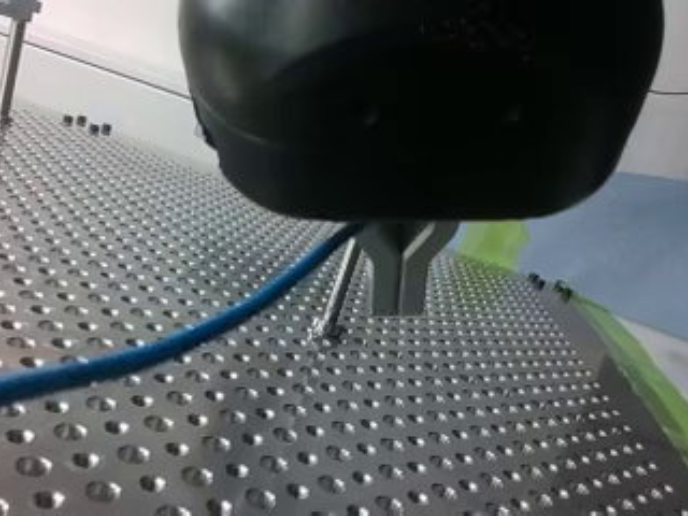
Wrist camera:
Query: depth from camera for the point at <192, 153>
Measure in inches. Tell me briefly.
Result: Close to 47.3 inches.
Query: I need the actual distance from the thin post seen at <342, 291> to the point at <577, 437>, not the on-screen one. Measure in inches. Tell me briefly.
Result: 5.4 inches
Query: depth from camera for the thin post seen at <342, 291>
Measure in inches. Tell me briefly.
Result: 13.4 inches or so.
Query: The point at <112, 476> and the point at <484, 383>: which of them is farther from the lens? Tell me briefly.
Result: The point at <484, 383>, by depth.
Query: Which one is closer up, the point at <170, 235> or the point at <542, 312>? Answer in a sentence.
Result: The closer one is the point at <170, 235>.
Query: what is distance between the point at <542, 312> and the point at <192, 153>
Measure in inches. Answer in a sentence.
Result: My estimate is 32.0 inches.
